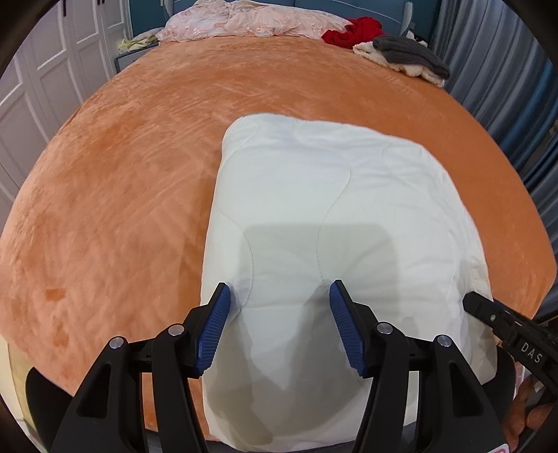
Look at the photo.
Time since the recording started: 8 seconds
How far does the orange bedspread at pixel (115, 194) lie from the point of view of this shot? Measure in mm.
Answer: 224 mm.
How far is the point at (291, 306) from where the picture was taken? Measure in mm.
Answer: 114 mm.
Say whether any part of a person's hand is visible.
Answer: Yes, at the right edge
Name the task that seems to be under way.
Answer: Folding laundry on a bed
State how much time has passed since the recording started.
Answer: 8 seconds
The spot at pixel (334, 223) — depth? Measure in mm.
Answer: 136 mm.
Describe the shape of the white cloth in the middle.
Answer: It is roughly rectangular, with rounded corners and uneven edges.
